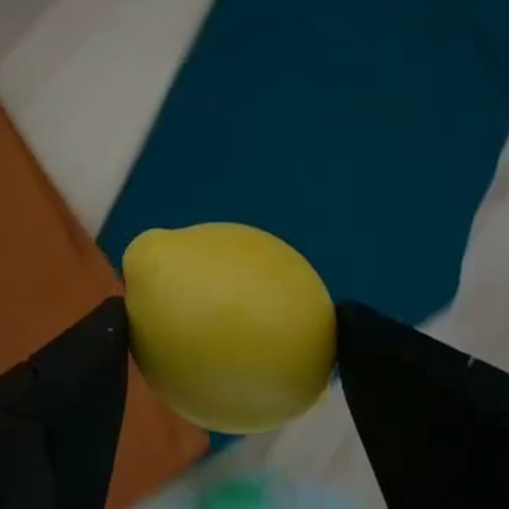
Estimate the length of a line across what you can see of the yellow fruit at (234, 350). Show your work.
True span ≈ 4.5 cm
Opposite edges: (220, 223), (244, 433)
Apparent span = sqrt((244 - 220)^2 + (433 - 223)^2) = 211 px
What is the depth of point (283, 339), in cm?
9.6
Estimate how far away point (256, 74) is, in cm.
26.0
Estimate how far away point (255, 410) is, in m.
0.10
